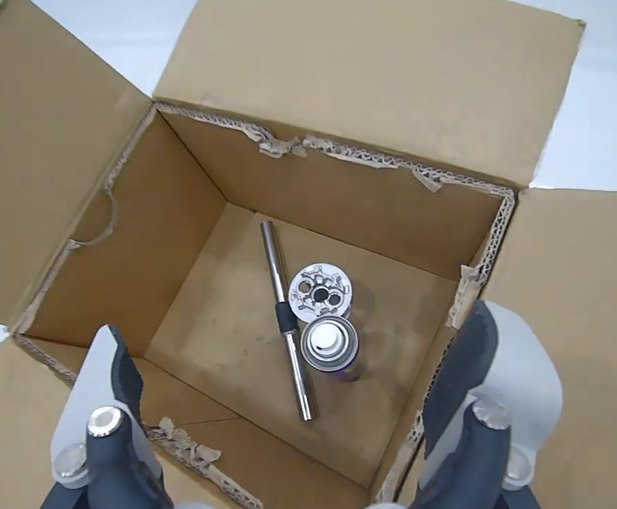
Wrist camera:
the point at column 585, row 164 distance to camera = 99.1 cm
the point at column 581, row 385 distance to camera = 15.4 cm
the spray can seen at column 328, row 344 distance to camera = 23.8 cm
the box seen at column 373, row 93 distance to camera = 24.0 cm
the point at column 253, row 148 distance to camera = 29.5 cm
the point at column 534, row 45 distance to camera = 22.0 cm
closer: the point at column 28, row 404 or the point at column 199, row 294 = The point at column 28, row 404
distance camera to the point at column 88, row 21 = 191.1 cm
